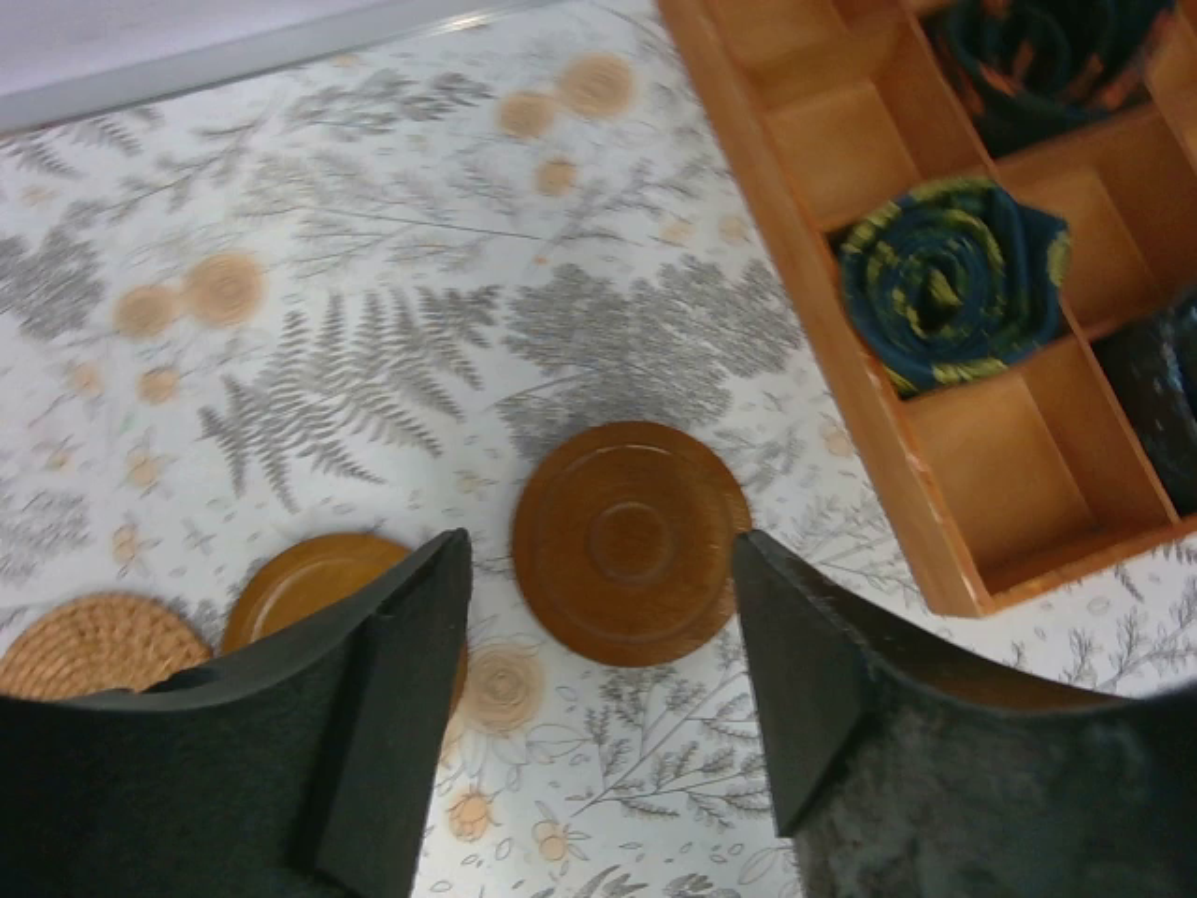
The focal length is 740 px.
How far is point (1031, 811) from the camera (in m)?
0.051
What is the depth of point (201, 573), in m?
0.337
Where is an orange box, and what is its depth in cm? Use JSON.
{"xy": [898, 431], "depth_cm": 29.6}
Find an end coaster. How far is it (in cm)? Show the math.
Pixel: (631, 543)
Endpoints: (604, 662), (651, 424)
Size in the image = √((651 − 604)² + (662 − 424)²) = 243 px
True size ≈ 10.8 cm
Depth = focal length × true size / size in the image = 740 × 10.8 / 243 = 32.9 cm
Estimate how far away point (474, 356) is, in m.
0.354
